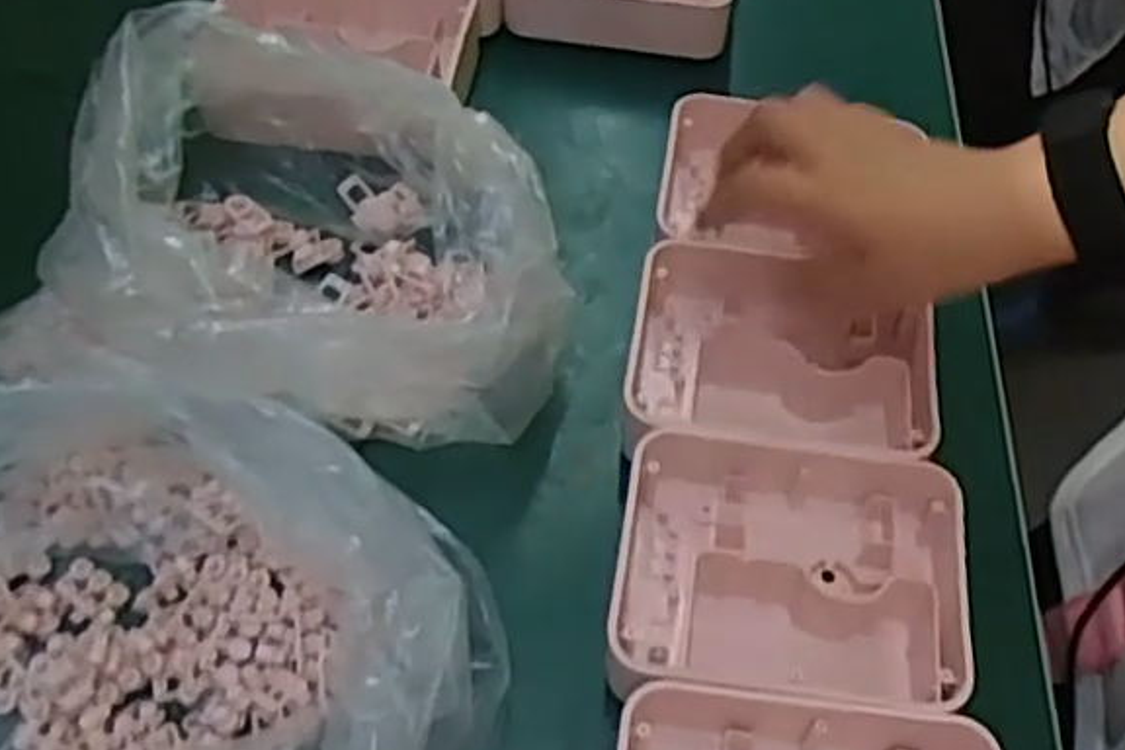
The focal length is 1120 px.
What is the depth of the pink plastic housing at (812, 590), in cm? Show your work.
Edge pixels: (614, 576), (966, 576)
True size: about 13.5 cm
Apparent size = 966 - 614 = 352 px
Distance from the camera = focal length * true size / apparent size = 1120 * 13.5 / 352 = 43.0 cm
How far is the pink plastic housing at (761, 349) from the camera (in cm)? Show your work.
Edge pixels: (628, 351), (935, 351)
True size: about 13.3 cm
Apparent size = 935 - 628 = 307 px
Distance from the camera = focal length * true size / apparent size = 1120 * 13.3 / 307 = 48.5 cm
